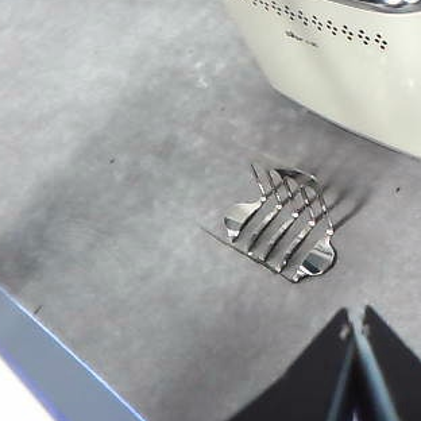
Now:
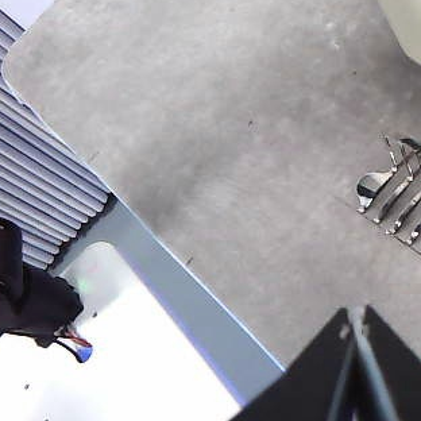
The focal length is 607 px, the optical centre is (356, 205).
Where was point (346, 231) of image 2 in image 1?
[212, 264]
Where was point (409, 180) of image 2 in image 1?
[278, 208]
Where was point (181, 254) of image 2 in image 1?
[28, 303]
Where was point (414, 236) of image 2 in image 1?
[283, 264]
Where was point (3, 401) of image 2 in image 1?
out of view
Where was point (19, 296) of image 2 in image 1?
out of view
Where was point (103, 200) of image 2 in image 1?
out of view
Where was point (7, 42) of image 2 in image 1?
out of view
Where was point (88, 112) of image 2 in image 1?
out of view
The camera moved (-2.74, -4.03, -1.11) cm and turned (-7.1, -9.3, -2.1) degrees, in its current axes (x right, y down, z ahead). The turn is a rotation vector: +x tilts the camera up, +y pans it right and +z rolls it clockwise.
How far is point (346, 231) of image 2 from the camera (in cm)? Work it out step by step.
Match in image 1: (212, 264)
Lens distortion: small
Without the rotation = (212, 264) rotated by (7.1, 9.3, 2.1) degrees = (313, 185)
Shift in y = 185 - 231 = -46 px
Pixels from centre = 185 - 205 = -20 px
Depth = (focal length * move down - pixels from centre * move ahead) / shift = (607 * (-4.03) - (-20) * (-1.11)) / (-46) = (-2446.21 - 22.2) / (-46) = -2468.41 / (-46) = 53.7 cm
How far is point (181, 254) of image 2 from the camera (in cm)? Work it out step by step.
Match in image 1: (28, 303)
Lens distortion: small
Without the rotation = (28, 303) rotated by (7.1, 9.3, 2.1) degrees = (147, 213)
Shift in y = 213 - 254 = -41 px
Pixels from centre = 213 - 205 = 8 px
Depth = (focal length * move down - pixels from centre * move ahead) / shift = (607 * (-4.03) - 8 * (-1.11)) / (-41) = (-2446.21 - (-8.88)) / (-41) = -2437.33 / (-41) = 59.4 cm
